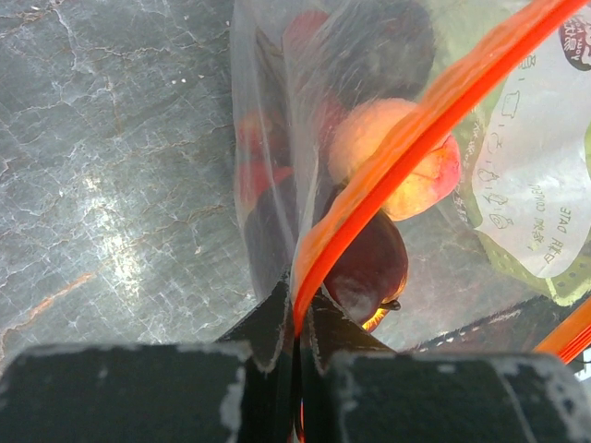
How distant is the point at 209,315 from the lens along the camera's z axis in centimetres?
33.7

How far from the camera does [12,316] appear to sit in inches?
11.60

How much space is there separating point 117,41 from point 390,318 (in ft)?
1.081

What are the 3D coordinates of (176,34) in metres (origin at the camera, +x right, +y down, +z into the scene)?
(-0.087, -0.138, 0.295)

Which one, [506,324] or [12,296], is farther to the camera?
[506,324]

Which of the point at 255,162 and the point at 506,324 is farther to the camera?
the point at 506,324

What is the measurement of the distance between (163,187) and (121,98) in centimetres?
7.1

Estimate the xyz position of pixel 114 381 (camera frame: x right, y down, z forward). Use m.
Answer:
(-0.015, 0.013, 0.032)

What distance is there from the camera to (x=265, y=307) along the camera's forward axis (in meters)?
0.103

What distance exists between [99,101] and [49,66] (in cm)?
3.7

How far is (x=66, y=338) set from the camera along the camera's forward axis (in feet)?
1.009

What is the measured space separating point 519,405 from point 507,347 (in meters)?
0.481

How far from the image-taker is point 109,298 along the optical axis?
0.312 meters

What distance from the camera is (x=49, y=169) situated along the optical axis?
0.939 ft

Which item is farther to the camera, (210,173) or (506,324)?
(506,324)

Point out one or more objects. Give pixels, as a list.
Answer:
- dark plum (369,268)
- orange zipper (388,149)

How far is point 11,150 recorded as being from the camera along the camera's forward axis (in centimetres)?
27.8

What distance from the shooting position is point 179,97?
30.2 centimetres
